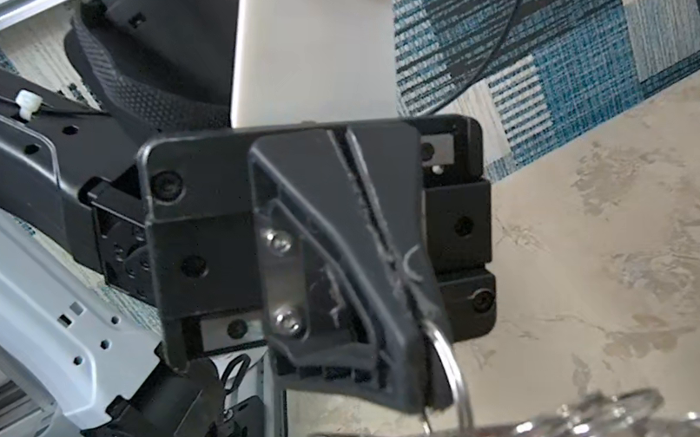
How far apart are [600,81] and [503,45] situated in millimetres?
157

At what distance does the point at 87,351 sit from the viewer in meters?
0.445

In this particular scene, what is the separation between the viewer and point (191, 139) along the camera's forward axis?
6.26 inches

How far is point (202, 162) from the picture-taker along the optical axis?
0.161m

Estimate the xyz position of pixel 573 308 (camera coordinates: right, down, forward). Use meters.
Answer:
(0.204, 0.076, 0.507)

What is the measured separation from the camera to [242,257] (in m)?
0.173

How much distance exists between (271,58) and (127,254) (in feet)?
0.510

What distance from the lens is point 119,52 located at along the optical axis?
0.769ft

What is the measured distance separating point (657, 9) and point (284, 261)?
769mm

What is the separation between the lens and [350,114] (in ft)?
0.626

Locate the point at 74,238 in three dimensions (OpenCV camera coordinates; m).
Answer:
(-0.124, 0.008, 0.306)

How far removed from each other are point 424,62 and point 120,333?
1.474ft

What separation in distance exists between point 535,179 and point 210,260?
1.922 feet

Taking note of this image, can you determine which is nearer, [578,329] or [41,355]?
[41,355]

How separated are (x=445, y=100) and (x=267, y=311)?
0.624 m

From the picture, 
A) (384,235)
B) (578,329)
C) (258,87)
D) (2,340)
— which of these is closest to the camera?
(384,235)

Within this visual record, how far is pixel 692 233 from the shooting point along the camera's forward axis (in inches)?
19.60

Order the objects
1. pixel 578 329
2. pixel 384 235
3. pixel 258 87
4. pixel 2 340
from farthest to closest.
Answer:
pixel 578 329 → pixel 2 340 → pixel 258 87 → pixel 384 235

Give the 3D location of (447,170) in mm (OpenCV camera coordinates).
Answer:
(34, -15, 193)

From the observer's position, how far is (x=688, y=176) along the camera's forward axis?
55.7 centimetres

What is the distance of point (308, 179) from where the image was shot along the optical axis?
0.472ft

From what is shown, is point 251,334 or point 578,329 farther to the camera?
point 578,329

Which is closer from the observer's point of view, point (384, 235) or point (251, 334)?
point (384, 235)
